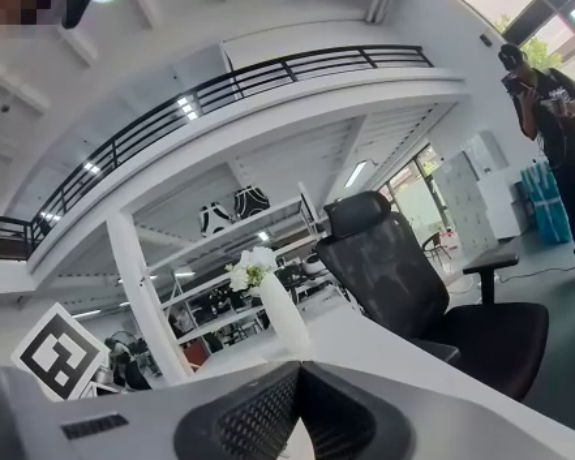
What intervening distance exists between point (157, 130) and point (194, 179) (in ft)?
2.778

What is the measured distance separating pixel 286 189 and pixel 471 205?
3583 mm

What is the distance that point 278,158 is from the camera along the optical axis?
3.132m

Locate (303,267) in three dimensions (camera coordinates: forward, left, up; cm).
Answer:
(197.7, -15.8, -38.5)

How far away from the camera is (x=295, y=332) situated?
41.7cm

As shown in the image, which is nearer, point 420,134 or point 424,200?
point 420,134

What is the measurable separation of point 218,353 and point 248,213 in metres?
1.782

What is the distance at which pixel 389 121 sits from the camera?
3.137 m

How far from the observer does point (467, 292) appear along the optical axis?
1.452m

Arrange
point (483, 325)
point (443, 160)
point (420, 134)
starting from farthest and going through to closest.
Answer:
point (420, 134) → point (443, 160) → point (483, 325)

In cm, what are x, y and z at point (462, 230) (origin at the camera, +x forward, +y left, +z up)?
(289.6, -322.3, 12.3)

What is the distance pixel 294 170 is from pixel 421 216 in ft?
11.661

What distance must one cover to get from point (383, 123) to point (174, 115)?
10.779ft

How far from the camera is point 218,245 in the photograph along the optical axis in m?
2.297

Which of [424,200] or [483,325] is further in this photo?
[424,200]

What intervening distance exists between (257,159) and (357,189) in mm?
3935

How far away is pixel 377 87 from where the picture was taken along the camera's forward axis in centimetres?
211.8

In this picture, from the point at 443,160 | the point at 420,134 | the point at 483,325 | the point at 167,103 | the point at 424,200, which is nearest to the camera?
the point at 483,325

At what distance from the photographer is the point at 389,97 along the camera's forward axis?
82.44 inches

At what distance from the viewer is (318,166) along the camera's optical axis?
151.28 inches

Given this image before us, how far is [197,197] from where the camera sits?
10.337 feet

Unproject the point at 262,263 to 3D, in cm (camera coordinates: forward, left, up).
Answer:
(45.3, 5.9, -7.8)

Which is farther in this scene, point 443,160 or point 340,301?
point 443,160
